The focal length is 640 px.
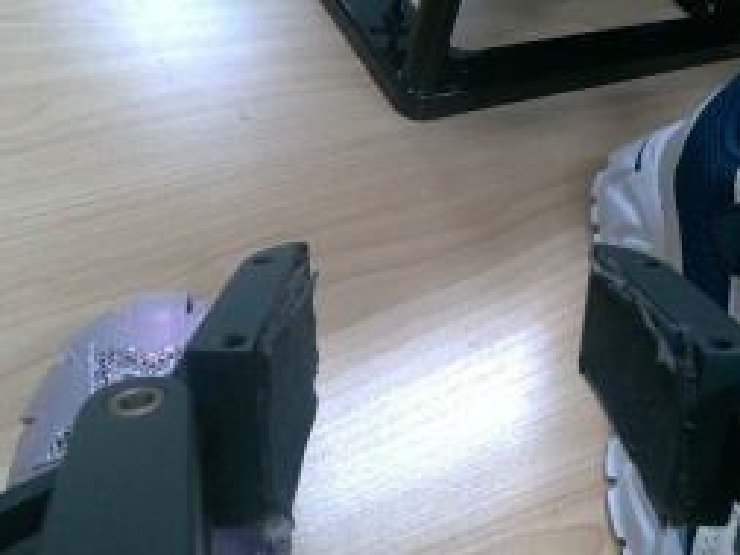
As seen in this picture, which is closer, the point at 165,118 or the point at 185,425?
the point at 185,425

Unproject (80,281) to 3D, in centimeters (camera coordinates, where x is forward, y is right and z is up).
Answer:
(21.9, -9.7, -0.2)

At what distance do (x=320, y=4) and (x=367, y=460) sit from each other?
0.794 feet

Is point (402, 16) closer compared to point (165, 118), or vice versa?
point (165, 118)

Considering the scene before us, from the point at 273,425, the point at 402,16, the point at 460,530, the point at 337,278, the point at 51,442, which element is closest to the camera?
the point at 273,425

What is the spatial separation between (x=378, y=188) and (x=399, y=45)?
8.3 cm

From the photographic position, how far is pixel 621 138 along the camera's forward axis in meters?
0.310

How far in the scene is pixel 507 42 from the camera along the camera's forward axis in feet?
1.122

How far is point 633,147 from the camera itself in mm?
263

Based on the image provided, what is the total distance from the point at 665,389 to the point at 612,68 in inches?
11.43

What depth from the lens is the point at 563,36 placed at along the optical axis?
33.1 cm

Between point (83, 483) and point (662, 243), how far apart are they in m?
0.211

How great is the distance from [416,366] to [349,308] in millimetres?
32

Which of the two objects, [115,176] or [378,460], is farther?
[115,176]

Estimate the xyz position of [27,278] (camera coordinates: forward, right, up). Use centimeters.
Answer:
(21.7, -11.3, -0.1)

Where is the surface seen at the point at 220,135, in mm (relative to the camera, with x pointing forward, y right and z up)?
(269, -61, 58)

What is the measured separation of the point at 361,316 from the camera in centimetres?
22.8

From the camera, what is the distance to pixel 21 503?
0.069 metres

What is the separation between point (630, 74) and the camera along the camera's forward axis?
1.106ft

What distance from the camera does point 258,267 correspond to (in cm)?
10.3

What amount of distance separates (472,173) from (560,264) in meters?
0.057

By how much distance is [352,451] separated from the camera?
19.8 cm

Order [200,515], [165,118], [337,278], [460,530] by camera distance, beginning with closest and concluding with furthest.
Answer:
[200,515] → [460,530] → [337,278] → [165,118]
